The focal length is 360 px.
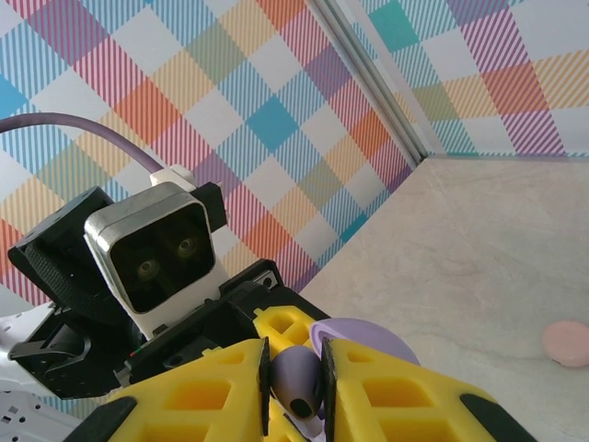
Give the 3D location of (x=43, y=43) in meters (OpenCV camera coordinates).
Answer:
(-0.407, -0.295, 0.592)

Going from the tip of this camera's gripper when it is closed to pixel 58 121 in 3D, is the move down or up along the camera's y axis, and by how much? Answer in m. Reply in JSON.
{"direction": "up", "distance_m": 0.096}

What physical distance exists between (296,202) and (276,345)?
0.672 metres

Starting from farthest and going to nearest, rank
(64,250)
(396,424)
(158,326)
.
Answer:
(64,250), (158,326), (396,424)

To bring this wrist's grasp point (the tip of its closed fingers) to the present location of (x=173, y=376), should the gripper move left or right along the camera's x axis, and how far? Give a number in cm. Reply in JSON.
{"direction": "left", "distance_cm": 2.4}

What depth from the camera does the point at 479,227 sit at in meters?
0.589

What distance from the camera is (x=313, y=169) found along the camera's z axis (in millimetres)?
816

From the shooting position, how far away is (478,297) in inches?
19.65

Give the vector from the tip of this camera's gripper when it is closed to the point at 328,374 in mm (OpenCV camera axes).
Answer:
(7, -2, -15)

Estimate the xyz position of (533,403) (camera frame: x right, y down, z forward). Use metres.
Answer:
(0.251, 0.187, 0.369)

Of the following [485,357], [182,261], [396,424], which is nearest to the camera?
[396,424]

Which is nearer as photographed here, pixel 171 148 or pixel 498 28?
pixel 498 28

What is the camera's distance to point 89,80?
62.4cm

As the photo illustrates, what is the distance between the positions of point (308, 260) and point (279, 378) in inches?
30.41

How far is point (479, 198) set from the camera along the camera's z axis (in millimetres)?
640

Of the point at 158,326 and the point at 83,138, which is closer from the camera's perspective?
the point at 158,326

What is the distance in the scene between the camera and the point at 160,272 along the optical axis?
149 millimetres

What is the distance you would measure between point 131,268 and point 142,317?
0.039m

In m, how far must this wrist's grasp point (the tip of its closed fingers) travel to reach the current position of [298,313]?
0.069

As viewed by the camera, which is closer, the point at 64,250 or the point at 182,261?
the point at 182,261

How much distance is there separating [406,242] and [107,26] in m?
0.658

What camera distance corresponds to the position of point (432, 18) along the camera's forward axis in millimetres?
603

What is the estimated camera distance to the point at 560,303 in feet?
1.389

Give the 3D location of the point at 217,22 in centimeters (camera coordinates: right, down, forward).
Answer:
(-13.9, -38.2, 68.6)

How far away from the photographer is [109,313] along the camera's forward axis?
0.221 metres

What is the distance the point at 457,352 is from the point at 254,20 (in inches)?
26.82

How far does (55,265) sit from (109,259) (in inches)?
3.93
